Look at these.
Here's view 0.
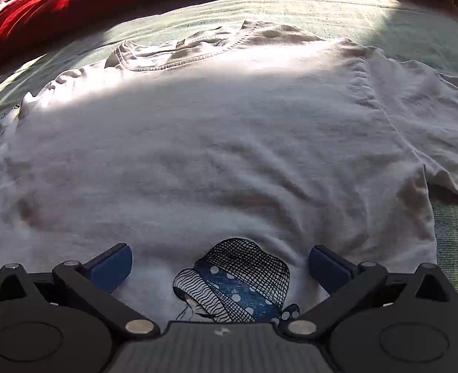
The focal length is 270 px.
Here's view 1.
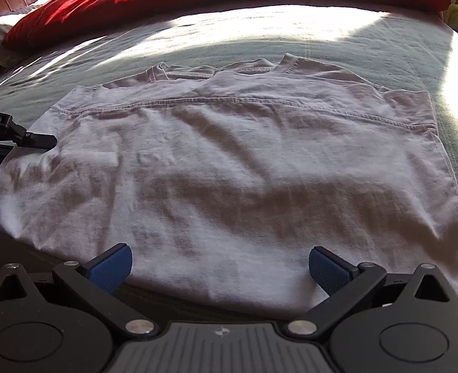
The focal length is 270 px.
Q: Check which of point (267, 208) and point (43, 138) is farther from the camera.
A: Point (43, 138)
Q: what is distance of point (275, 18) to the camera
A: 19.3 in
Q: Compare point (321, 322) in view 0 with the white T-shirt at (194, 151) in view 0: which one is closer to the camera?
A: Point (321, 322) in view 0
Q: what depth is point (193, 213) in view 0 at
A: 6.5 in
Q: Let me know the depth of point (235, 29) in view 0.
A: 11.6 in
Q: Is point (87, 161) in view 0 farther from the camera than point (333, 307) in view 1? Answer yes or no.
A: Yes
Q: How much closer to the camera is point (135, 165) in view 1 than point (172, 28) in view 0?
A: 5.5 in
